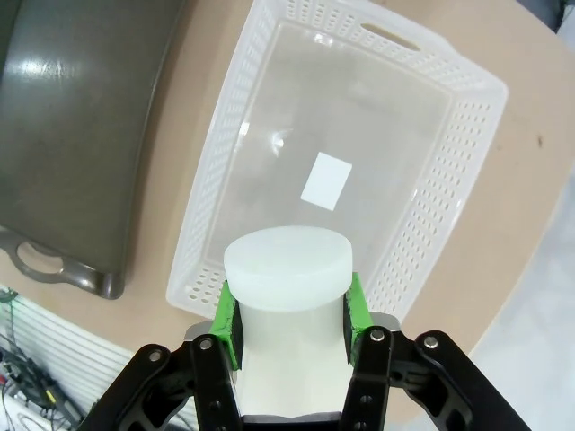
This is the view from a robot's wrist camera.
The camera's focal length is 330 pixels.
Give the depth of the white label relative to the camera. A rough figure will do. Reply in plain English. Answer: In camera coordinates, the white label has a depth of 314 millimeters.
Jaw opening for the white label? A rough figure will do. Reply in plain English. Answer: To fit around the white label, the fingers should spread 36 millimeters.
How far does the camera sit from the held flask? A rough figure will do. Reply in plain English. Answer: The camera is separated from the held flask by 125 millimeters.
